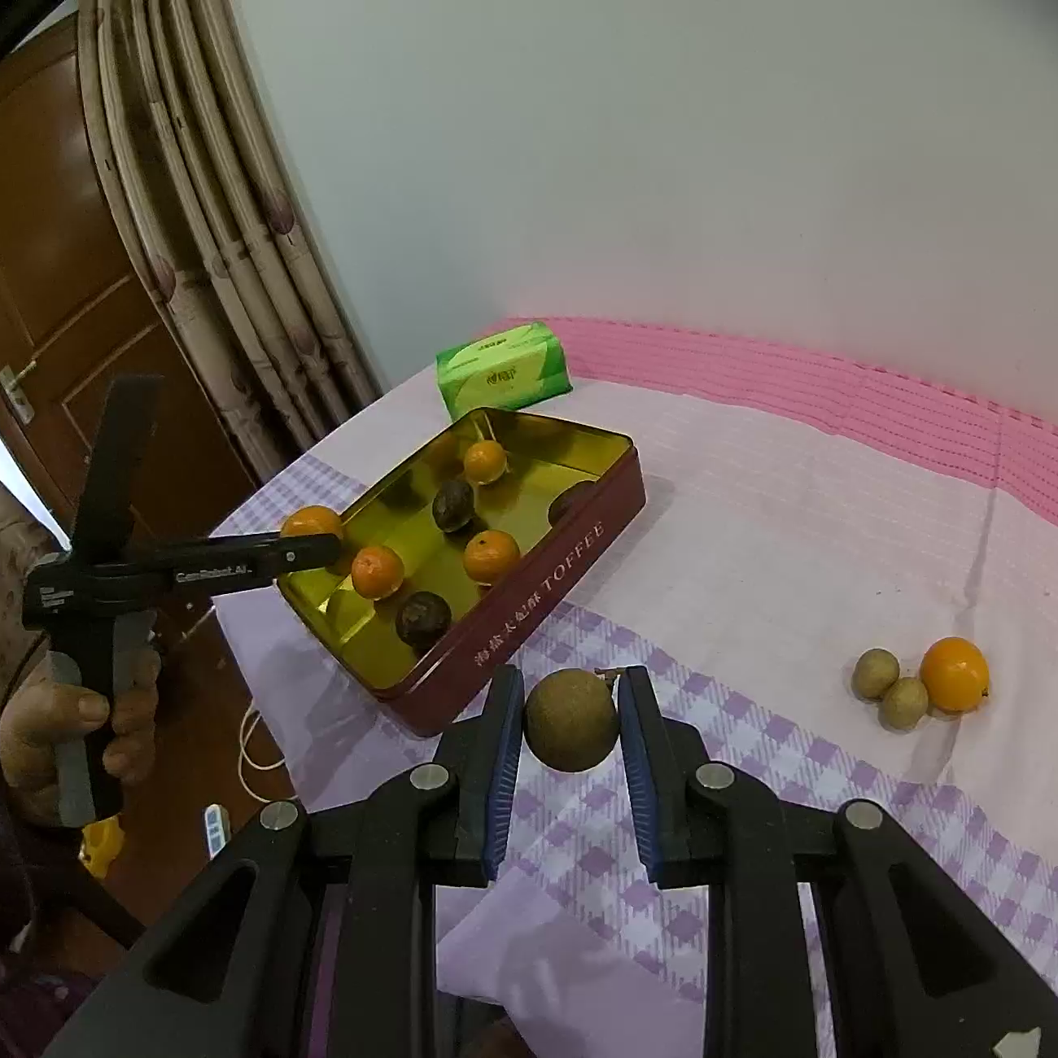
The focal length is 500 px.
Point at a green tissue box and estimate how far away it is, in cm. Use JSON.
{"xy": [515, 369], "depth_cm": 48.2}
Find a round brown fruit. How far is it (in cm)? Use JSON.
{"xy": [570, 718], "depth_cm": 10.5}
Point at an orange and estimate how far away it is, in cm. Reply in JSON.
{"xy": [954, 670], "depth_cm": 18.4}
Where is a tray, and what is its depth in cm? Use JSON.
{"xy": [430, 688], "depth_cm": 25.1}
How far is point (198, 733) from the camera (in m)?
0.963
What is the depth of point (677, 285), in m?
0.530
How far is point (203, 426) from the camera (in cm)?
105.9
